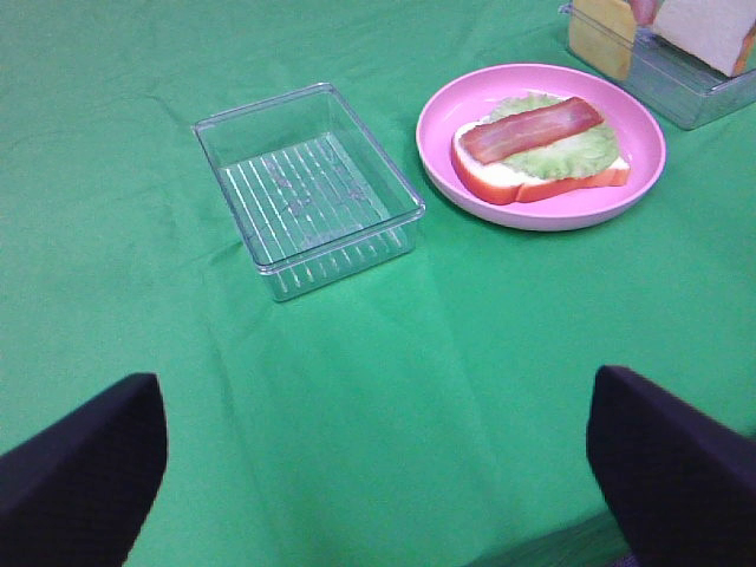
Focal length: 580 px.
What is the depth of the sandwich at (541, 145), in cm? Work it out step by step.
Actual size ≈ 14.4 cm
Edges: (451, 162), (613, 132)
Apparent size = √((613 - 451)² + (162 - 132)²) = 165 px
Depth = focal length · actual size / apparent size = 580 · 14.4 / 165 = 50.6 cm
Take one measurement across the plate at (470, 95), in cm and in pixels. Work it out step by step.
Actual size ≈ 20.6 cm
Edges: (418, 147), (665, 147)
Apparent size = 665 - 418 = 247 px
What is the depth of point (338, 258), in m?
0.435
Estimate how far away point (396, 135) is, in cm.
56.5
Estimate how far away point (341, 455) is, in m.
0.363
